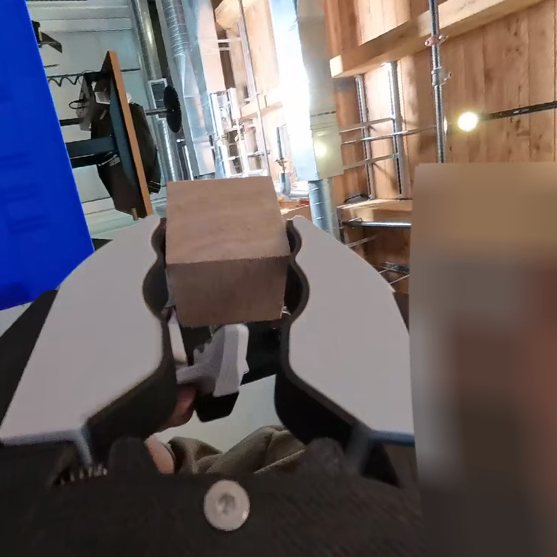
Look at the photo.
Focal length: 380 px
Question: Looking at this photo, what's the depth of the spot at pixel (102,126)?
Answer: 2.11 metres

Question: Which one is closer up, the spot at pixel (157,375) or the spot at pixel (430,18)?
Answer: the spot at pixel (157,375)

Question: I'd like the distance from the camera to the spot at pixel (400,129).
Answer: 3.19 metres

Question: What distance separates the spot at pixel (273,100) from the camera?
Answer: 4.05 metres

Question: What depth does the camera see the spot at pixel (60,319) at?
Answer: 0.08 metres

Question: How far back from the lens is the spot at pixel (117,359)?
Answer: 0.07 metres

